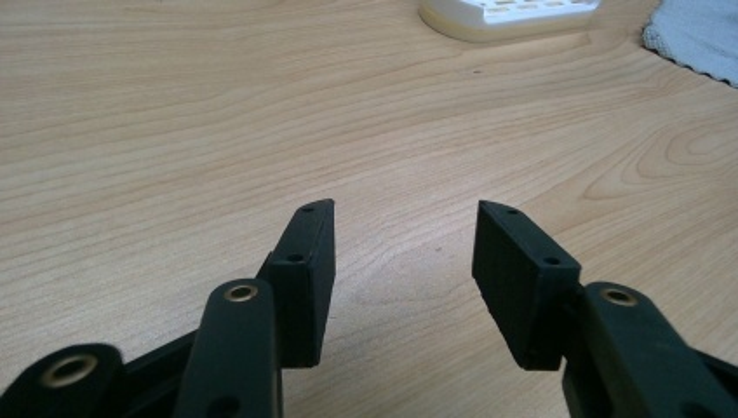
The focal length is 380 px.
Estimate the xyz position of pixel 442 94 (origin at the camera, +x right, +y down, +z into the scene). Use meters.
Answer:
(0.044, -0.068, 0.224)

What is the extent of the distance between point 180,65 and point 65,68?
0.053m

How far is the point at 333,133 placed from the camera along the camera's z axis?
19.0cm

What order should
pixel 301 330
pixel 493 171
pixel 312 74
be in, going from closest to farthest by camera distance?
pixel 301 330 → pixel 493 171 → pixel 312 74

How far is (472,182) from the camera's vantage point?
184 mm

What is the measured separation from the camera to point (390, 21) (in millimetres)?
270

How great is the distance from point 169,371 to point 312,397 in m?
0.065

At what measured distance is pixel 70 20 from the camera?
213 millimetres

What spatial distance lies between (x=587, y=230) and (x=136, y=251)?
19.2 centimetres

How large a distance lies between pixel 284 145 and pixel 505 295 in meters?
0.128

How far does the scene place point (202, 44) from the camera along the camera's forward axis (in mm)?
218

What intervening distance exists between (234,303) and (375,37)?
9.10 inches

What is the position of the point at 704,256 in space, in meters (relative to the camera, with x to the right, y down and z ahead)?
(0.160, 0.023, 0.179)

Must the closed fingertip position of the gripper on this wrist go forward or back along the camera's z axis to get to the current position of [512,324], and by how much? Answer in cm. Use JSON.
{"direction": "back", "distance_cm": 3.1}

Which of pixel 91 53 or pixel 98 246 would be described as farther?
pixel 91 53

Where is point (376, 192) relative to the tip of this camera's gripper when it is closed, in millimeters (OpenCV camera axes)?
(-6, -15, 57)

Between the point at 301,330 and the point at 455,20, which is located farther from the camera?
the point at 455,20

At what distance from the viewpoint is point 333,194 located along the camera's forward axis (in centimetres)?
16.7

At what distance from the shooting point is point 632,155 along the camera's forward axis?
0.715 feet

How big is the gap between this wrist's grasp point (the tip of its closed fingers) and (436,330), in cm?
4.6

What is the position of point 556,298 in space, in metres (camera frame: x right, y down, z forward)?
(0.036, 0.017, 0.073)

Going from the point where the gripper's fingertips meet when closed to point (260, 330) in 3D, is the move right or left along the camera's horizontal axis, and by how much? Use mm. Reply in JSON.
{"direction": "left", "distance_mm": 27}

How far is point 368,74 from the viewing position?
0.226 metres

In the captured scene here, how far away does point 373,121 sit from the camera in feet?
0.656

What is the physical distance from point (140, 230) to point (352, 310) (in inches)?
3.37

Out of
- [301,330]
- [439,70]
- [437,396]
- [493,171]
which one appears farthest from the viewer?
[439,70]
